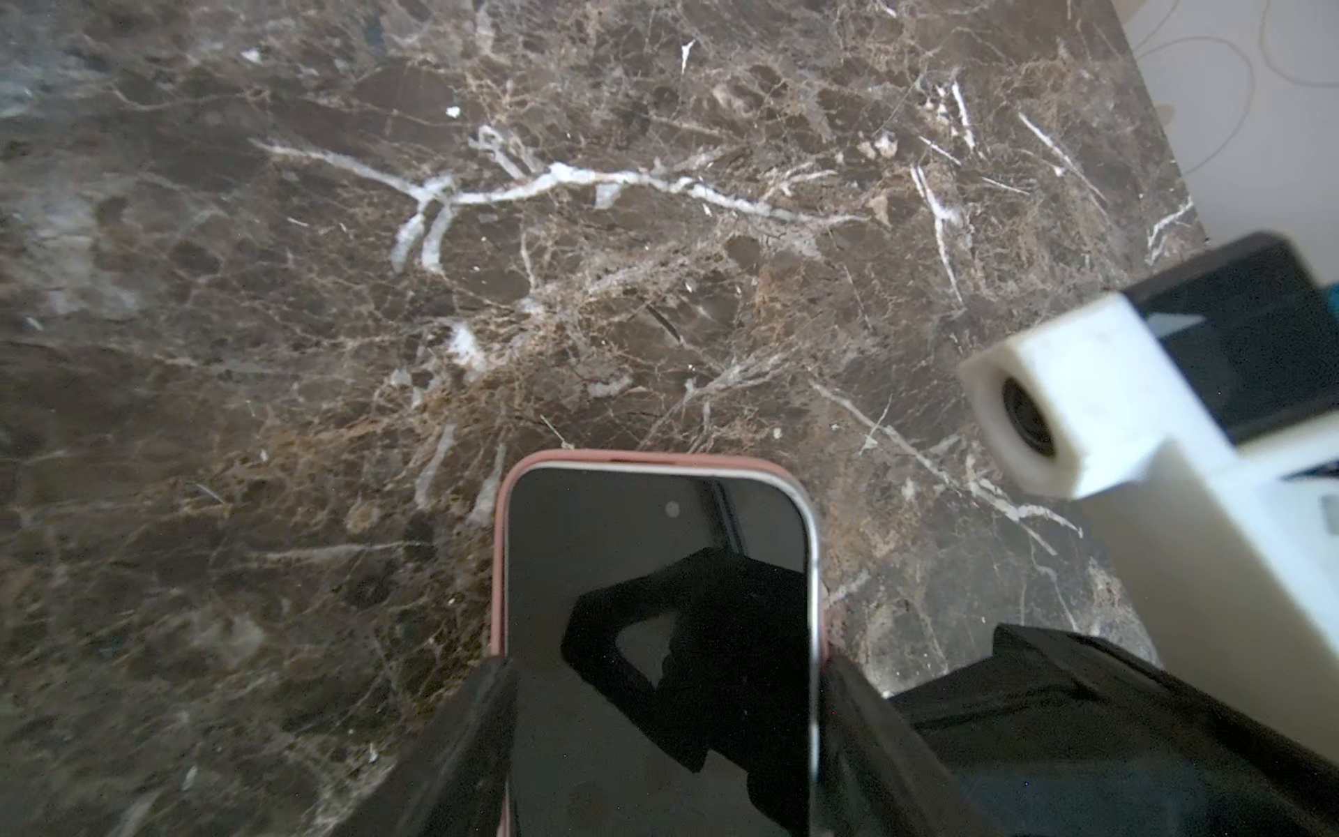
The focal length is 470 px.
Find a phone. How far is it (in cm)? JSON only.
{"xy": [657, 617], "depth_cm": 8.8}
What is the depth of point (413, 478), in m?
0.134
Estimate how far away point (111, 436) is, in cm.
11.3
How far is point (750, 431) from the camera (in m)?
0.177
